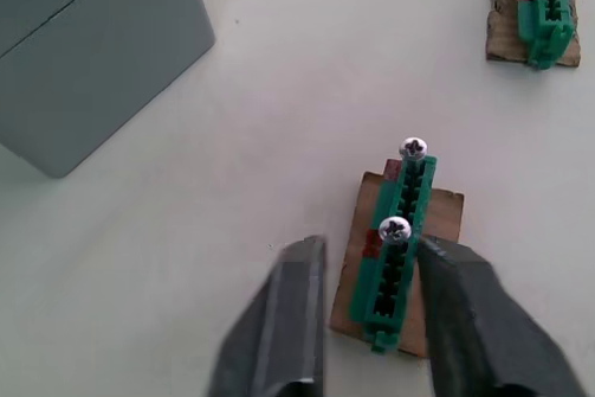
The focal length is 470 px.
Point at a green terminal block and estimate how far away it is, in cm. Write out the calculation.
Pixel: (544, 17)
Opposite edges: (518, 5), (569, 2)
Span in pixels = sqrt((569 - 518)^2 + (5 - 2)^2) = 51 px
Actual span: about 1.4 cm
Distance from the camera = focal length * actual span / span in pixels = 470 * 1.4 / 51 = 12.9 cm
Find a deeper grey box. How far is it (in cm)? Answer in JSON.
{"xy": [69, 31], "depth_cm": 11.0}
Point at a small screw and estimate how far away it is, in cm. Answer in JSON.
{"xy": [395, 230], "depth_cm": 10.4}
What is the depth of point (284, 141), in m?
0.14
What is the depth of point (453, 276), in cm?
7.8
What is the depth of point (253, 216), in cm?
12.6
